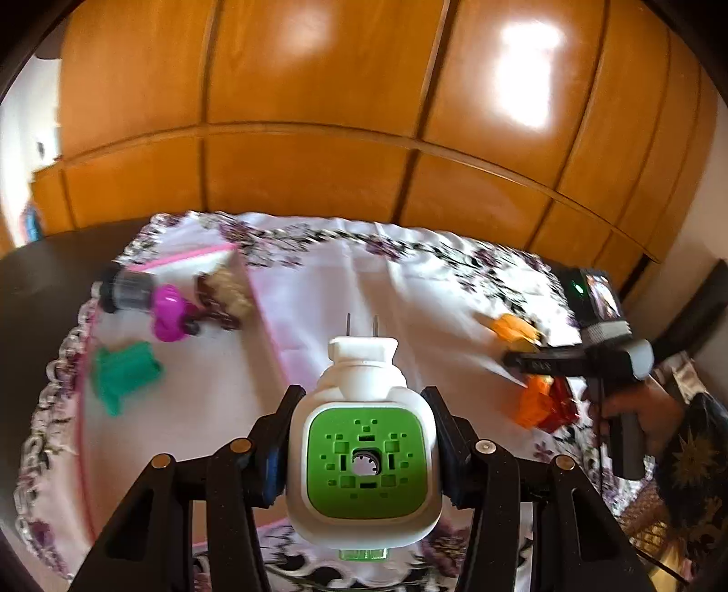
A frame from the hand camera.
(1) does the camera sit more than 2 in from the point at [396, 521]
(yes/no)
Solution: yes
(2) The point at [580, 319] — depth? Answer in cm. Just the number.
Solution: 19.5
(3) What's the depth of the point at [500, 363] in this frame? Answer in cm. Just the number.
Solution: 30.9
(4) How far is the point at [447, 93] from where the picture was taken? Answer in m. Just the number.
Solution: 0.360
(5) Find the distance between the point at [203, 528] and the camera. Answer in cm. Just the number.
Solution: 12.8
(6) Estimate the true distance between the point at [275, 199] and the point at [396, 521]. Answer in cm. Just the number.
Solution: 52.3
